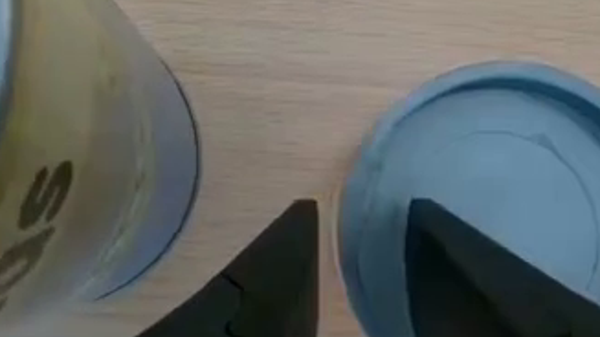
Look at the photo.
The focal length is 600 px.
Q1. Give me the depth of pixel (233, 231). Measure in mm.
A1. 143 millimeters.

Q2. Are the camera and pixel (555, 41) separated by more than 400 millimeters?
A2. No.

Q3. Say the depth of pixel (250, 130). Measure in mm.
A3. 145 millimeters.

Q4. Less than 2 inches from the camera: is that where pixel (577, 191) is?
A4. No.

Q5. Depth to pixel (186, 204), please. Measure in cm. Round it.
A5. 14 centimeters.

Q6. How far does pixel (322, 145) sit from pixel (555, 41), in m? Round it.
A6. 0.07 meters.

